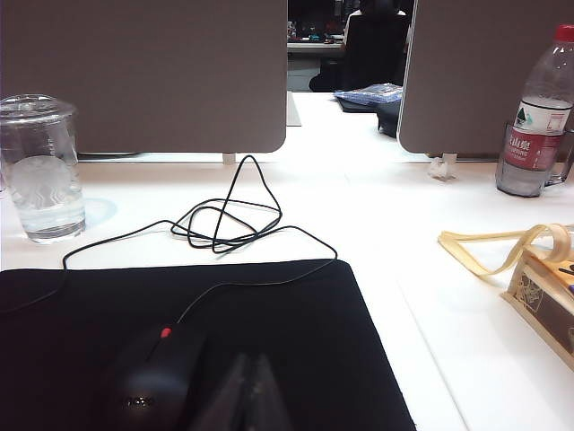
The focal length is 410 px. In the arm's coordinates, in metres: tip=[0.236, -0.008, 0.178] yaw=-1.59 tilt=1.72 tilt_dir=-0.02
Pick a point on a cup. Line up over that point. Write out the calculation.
Cup: at (39, 157)
Going straight down, the gripper lands: below the picture
Gap right in the picture ~ -0.258 m
Gap up in the picture ~ 0.336 m
Picture right, in the arm's axes = (cos(yaw), sin(yaw)) = (cos(-1.59), sin(-1.59)) = (-0.019, -1.000)
Picture up, in the arm's axes = (-sin(yaw), cos(yaw)) = (1.000, -0.019)
Move = gap right * picture right + gap up * picture up = -0.258 * (-0.019, -1.000) + 0.336 * (1.000, -0.019) = (0.341, 0.252) m
New position = tip + move = (0.236, -0.008) + (0.341, 0.252) = (0.577, 0.244) m
Length of the move = sqrt(0.341**2 + 0.252**2) = 0.424 m
Lined up before the move (within 0.02 m)? 0.424 >= 0.02, so no
